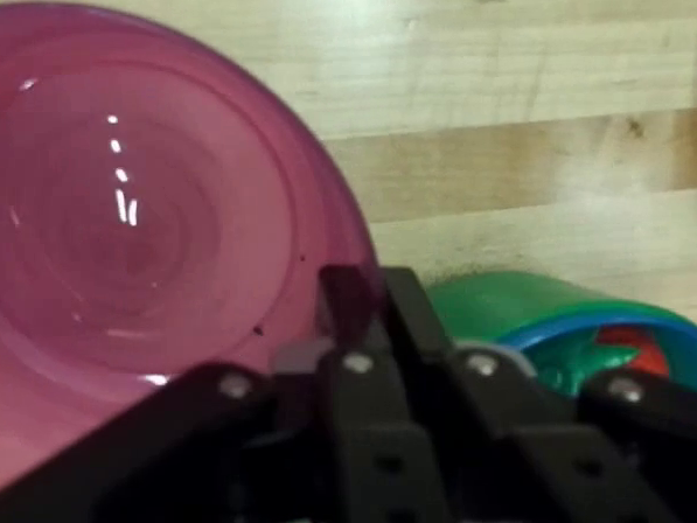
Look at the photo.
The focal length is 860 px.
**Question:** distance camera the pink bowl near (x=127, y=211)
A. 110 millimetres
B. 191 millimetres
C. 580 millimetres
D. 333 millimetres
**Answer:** B. 191 millimetres

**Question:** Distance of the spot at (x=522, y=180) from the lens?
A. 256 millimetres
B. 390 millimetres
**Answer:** A. 256 millimetres

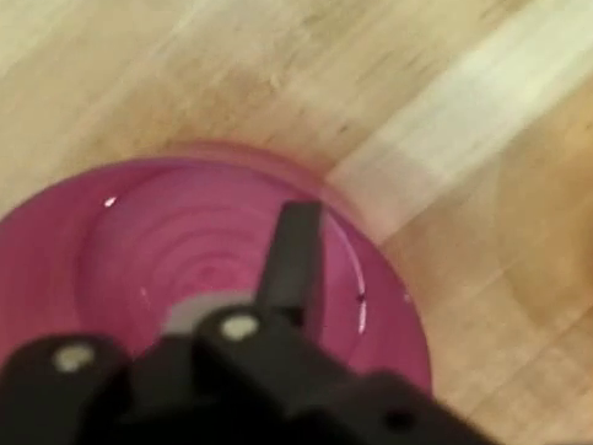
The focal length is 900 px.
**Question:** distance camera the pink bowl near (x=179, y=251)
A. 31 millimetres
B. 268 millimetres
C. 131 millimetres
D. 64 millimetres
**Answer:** B. 268 millimetres

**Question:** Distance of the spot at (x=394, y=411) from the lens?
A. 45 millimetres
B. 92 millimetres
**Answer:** B. 92 millimetres

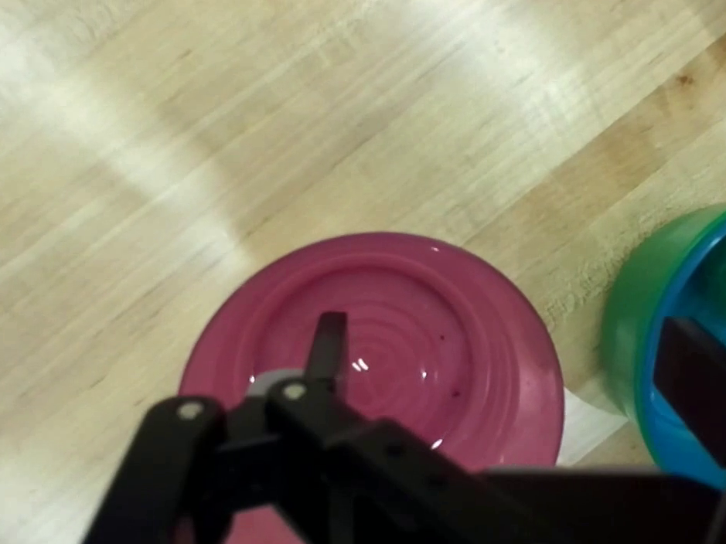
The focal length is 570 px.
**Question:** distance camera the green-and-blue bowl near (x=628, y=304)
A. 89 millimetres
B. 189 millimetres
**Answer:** B. 189 millimetres

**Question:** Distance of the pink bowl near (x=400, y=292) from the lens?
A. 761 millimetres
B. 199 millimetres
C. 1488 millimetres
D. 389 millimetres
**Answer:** B. 199 millimetres

